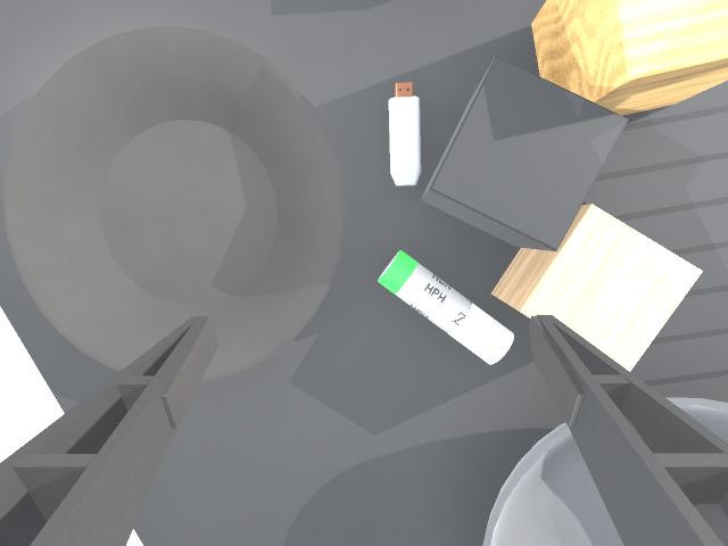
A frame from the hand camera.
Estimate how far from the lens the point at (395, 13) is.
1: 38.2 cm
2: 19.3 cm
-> 2
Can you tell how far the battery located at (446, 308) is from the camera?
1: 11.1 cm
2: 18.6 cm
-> 2
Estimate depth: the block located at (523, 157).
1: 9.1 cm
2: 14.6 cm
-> 2
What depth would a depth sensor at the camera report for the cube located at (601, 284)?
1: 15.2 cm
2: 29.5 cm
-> 1
